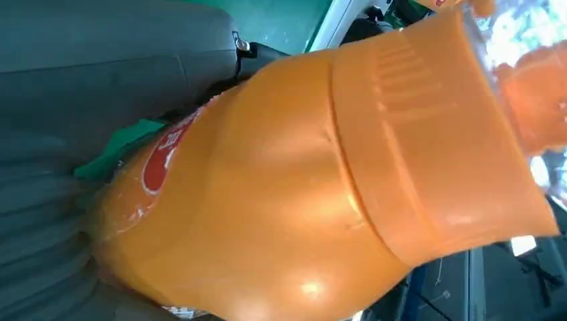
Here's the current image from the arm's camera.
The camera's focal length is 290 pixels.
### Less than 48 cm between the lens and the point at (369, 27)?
No.

